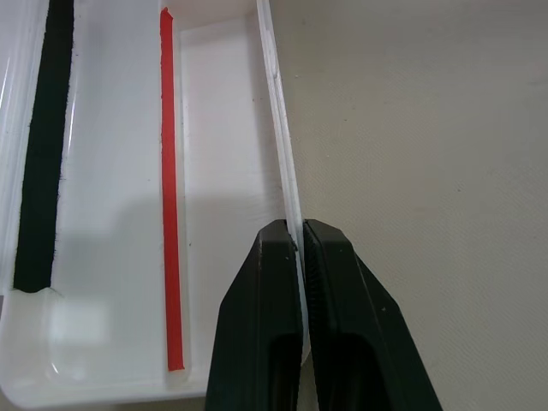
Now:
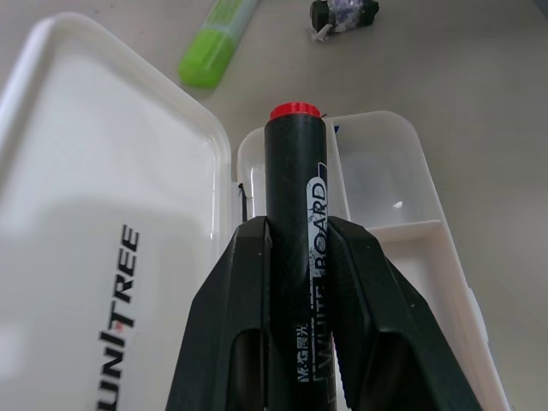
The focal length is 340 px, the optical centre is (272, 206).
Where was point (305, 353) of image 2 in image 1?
moved
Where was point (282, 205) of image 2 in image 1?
moved
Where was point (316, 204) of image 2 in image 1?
moved
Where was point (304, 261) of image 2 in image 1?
moved
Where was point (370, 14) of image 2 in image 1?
out of view
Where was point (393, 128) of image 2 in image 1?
out of view
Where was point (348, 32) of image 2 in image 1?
out of view
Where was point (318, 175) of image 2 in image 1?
moved
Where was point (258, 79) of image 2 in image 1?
out of view
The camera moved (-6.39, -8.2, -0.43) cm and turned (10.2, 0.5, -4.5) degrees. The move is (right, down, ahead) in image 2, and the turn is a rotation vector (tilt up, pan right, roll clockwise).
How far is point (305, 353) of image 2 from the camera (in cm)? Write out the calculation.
In image 1: it moved, so can't triangulate
Depth by eye ~ 8.0 cm
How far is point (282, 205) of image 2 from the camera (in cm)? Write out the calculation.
In image 1: it moved, so can't triangulate
Depth by eye ~ 8.8 cm
